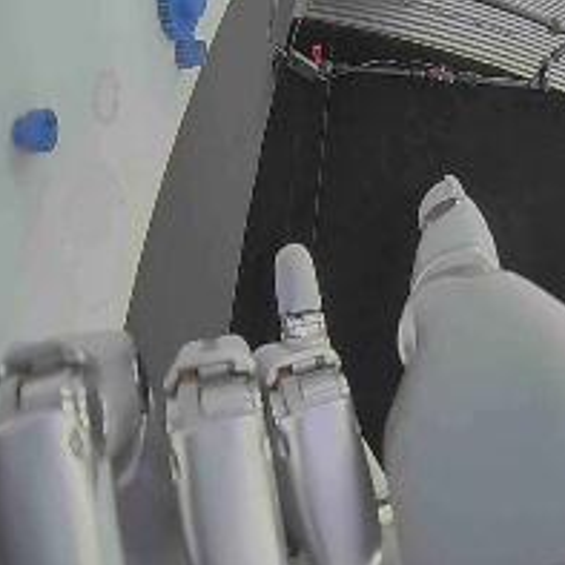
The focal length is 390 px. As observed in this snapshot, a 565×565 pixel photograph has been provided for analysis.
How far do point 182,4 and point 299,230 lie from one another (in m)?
0.755

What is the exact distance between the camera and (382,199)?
1011 mm

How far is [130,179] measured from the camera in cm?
25.6

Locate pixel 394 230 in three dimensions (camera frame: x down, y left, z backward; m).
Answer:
(-0.112, -0.293, -0.992)

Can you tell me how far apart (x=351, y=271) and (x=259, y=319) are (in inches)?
9.83

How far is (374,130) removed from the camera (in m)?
1.056

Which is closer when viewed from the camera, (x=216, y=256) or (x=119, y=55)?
(x=119, y=55)

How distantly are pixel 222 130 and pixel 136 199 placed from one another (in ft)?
0.717

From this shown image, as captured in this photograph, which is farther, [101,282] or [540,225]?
[540,225]

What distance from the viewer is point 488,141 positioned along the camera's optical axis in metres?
1.052

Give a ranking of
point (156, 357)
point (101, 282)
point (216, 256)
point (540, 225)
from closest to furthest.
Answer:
point (101, 282) → point (156, 357) → point (216, 256) → point (540, 225)

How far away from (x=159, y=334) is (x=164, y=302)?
2.3 centimetres

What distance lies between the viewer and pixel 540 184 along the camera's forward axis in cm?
102.5

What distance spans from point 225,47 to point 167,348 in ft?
0.873

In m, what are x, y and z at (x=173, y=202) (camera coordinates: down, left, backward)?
(-0.055, 0.097, -0.341)

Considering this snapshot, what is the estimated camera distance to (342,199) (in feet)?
3.321

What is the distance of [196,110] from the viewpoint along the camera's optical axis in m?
0.365

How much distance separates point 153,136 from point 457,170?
0.951 meters

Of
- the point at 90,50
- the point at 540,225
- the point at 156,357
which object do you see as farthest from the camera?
the point at 540,225

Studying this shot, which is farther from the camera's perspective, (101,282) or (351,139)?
(351,139)

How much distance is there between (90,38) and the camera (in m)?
0.183

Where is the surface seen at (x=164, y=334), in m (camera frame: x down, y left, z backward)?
(0.036, 0.108, -0.351)

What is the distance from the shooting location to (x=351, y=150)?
3.418ft
